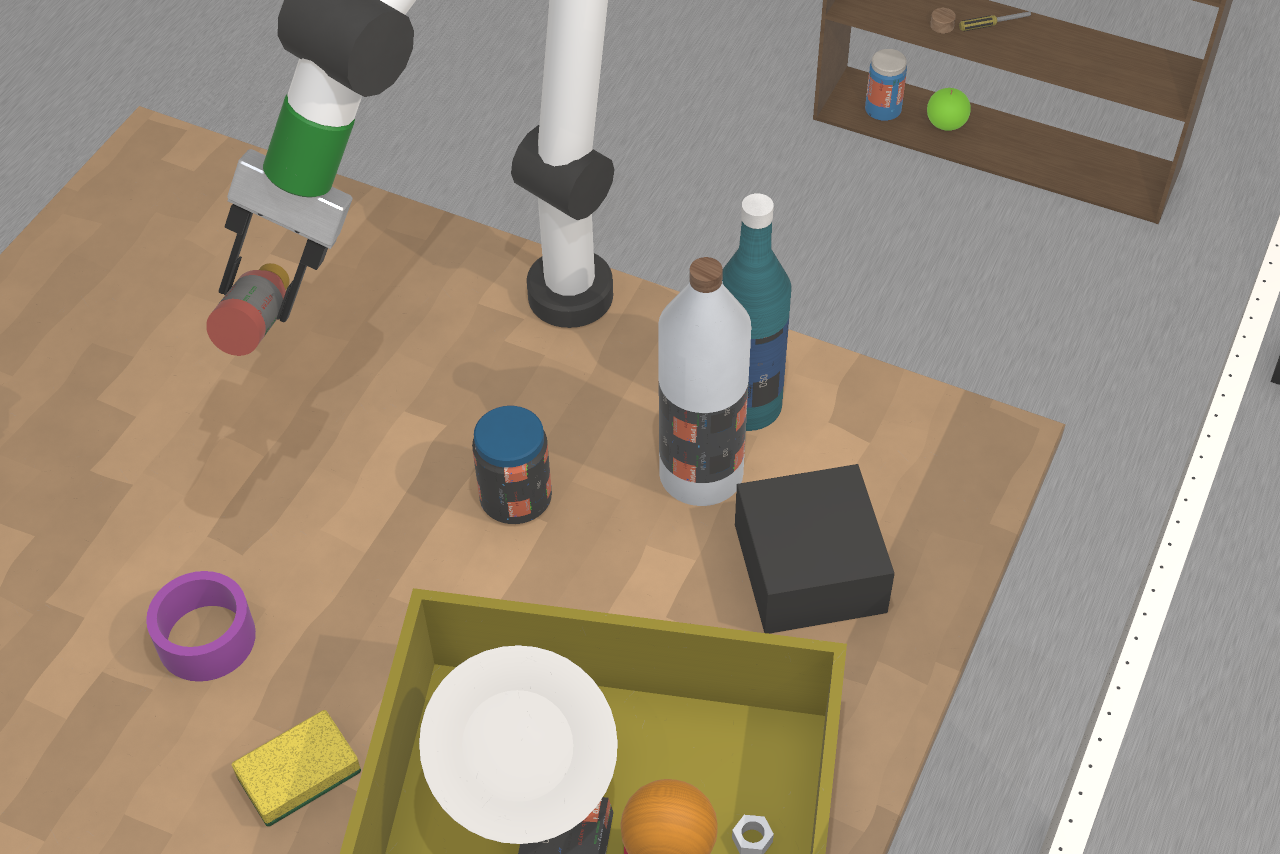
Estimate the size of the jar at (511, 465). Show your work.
Actual size ≈ 12.4 cm
Endpoints: (506, 406), (517, 523)
Size in the image = sqrt((517 - 506)^2 + (523 - 406)^2) = 118 px
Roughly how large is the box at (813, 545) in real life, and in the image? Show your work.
Actual size ≈ 15.0 cm
Endpoints: (801, 473), (827, 623)
Size in the image = sqrt((827 - 801)^2 + (623 - 473)^2) = 152 px
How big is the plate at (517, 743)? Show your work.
Actual size ≈ 17.3 cm
Endpoints: (448, 674), (588, 814)
Size in the image = sqrt((588 - 448)^2 + (814 - 674)^2) = 198 px
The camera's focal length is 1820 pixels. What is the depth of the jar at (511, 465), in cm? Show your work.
Distance = focal length * actual size / size in the image = 1820 * 12.4 / 118 = 191.3 cm
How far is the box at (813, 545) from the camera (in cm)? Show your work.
Distance = focal length * actual size / size in the image = 1820 * 15.0 / 152 = 179.6 cm
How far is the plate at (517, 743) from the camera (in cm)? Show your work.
Distance = focal length * actual size / size in the image = 1820 * 17.3 / 198 = 159.0 cm
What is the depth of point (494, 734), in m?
1.603
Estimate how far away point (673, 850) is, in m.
1.520
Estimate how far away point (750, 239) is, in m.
1.741
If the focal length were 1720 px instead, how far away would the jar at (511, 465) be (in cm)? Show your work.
Distance = focal length * actual size / size in the image = 1720 * 12.4 / 118 = 180.7 cm
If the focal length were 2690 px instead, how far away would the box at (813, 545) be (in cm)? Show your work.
Distance = focal length * actual size / size in the image = 2690 * 15.0 / 152 = 265.5 cm
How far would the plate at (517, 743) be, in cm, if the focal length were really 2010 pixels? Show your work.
Distance = focal length * actual size / size in the image = 2010 * 17.3 / 198 = 175.6 cm
